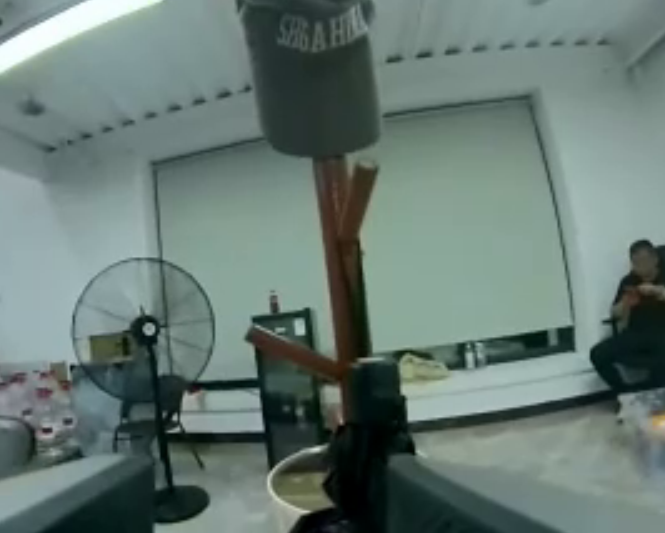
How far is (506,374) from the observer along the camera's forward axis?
2872 millimetres

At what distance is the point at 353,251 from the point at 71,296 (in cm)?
382.3

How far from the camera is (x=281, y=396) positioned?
2318 millimetres

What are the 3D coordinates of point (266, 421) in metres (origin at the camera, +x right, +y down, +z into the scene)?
(-0.407, 1.003, 2.302)

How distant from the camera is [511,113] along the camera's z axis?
3.21 meters

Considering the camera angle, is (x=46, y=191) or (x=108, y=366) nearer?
(x=108, y=366)

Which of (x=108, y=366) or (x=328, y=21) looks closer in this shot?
(x=328, y=21)

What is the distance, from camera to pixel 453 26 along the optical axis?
261.3 centimetres

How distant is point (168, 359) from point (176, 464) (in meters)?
1.02

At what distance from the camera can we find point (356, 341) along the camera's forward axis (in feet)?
1.06

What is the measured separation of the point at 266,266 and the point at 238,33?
184.4cm

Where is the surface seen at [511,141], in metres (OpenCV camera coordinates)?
(1.597, -1.090, 3.193)

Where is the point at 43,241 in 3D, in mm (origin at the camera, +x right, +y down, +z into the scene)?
(-2962, -271, 3207)

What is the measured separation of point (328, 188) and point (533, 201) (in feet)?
10.94

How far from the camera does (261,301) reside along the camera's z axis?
3182mm

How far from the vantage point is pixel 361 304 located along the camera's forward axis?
0.33 m

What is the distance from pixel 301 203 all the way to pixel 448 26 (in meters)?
1.85

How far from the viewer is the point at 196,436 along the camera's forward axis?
9.283ft

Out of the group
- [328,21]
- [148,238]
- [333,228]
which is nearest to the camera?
[328,21]

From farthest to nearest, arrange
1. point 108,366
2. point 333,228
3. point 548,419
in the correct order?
1. point 548,419
2. point 108,366
3. point 333,228

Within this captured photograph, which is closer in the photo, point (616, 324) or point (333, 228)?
point (333, 228)

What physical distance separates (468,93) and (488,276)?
5.074 feet

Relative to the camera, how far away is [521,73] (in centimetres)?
300.9
